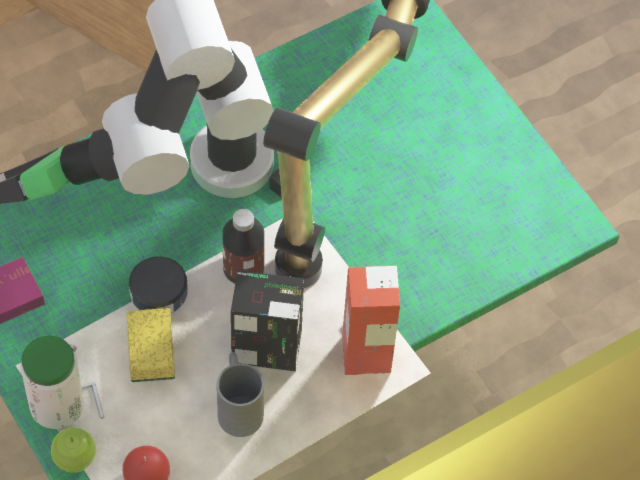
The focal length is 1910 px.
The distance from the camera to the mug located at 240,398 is 9 feet.
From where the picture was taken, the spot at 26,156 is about 13 feet away.
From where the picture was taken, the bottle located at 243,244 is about 9 feet away.
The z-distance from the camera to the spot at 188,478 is 9 feet.
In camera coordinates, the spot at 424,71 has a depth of 10 feet.
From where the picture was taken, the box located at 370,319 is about 9 feet away.
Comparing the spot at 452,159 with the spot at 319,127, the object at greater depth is the spot at 452,159.
